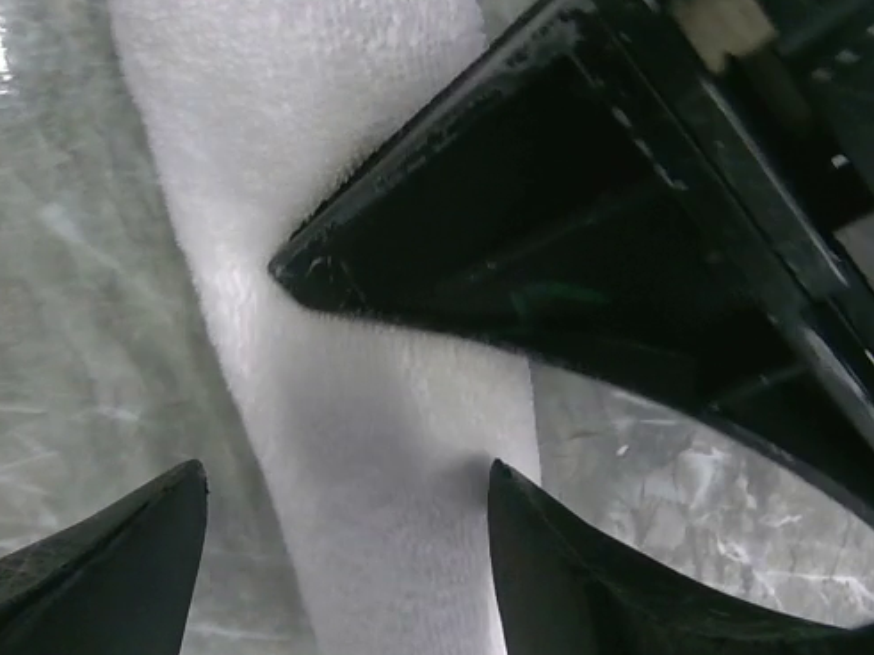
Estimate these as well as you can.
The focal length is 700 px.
Distance from the end of the fingers to the white towel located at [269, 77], please. In cm, please. 8.1 centimeters
